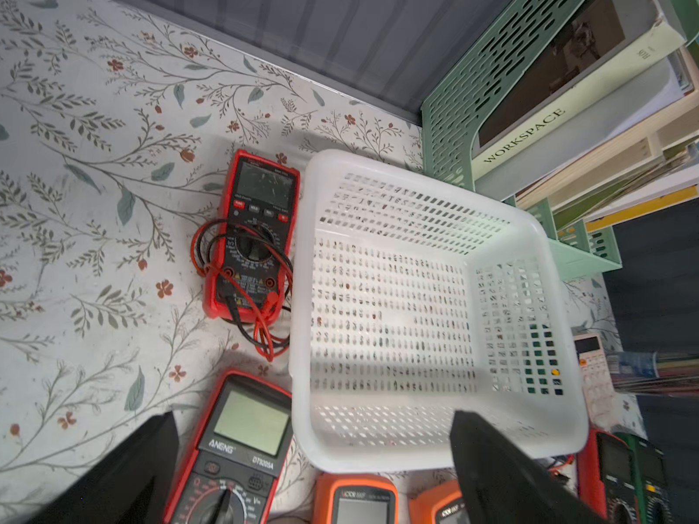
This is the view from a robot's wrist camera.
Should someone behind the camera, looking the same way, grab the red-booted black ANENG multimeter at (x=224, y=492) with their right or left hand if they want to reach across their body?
right
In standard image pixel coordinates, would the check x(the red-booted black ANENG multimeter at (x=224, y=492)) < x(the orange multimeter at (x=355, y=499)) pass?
yes
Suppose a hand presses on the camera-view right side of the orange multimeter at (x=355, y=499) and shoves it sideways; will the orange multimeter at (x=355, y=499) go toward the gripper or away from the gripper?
toward the gripper
